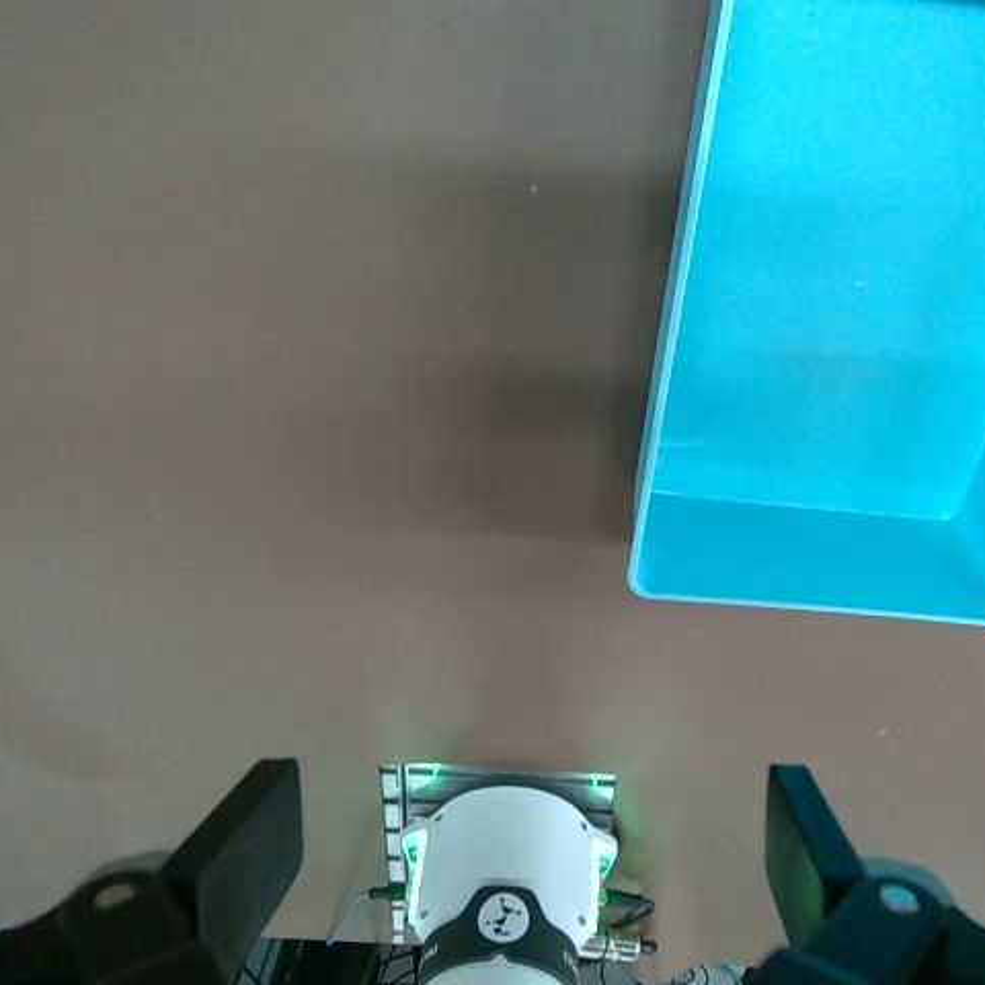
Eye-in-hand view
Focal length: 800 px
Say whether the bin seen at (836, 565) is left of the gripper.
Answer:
No.
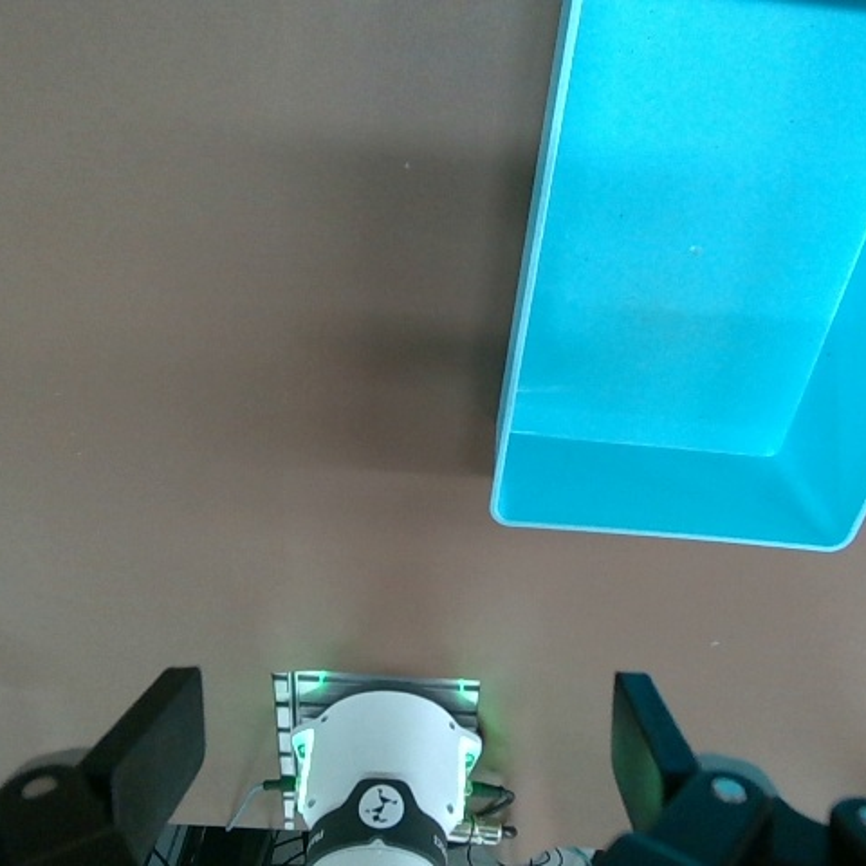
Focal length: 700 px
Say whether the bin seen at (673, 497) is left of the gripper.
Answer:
No.
